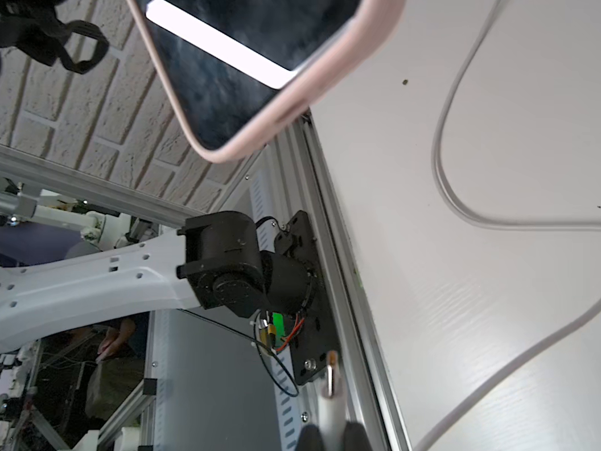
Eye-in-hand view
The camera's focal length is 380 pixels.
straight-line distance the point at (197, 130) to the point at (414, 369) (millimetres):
283
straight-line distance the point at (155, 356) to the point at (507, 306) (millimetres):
757
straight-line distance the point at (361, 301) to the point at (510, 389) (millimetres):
168
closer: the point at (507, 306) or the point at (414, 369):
point at (507, 306)
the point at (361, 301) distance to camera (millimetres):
395
